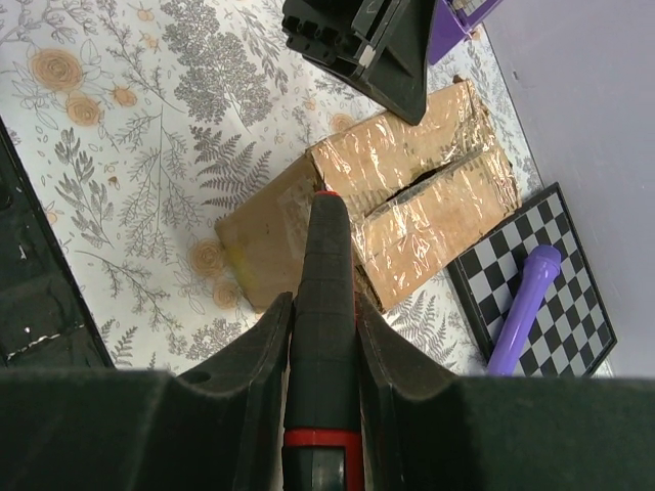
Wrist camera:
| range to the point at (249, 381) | 71 mm. |
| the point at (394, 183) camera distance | 257 mm. |
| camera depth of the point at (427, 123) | 277 mm. |
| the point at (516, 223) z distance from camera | 622 mm. |
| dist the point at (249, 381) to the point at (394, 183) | 205 mm. |
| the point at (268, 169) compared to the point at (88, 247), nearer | The point at (88, 247). |
